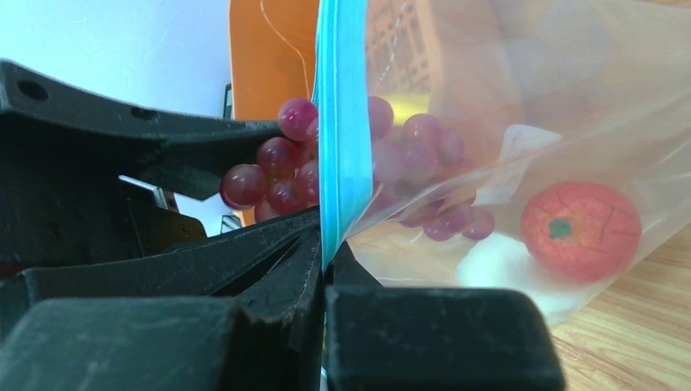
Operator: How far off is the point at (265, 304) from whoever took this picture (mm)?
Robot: 75 millimetres
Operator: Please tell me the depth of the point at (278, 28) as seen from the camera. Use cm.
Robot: 48.8 centimetres
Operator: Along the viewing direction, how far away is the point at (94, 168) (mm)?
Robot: 125 millimetres
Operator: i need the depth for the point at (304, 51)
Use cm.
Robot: 50.7 centimetres
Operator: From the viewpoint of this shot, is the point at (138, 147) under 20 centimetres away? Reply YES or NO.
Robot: YES
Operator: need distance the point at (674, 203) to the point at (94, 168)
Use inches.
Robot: 13.0 inches
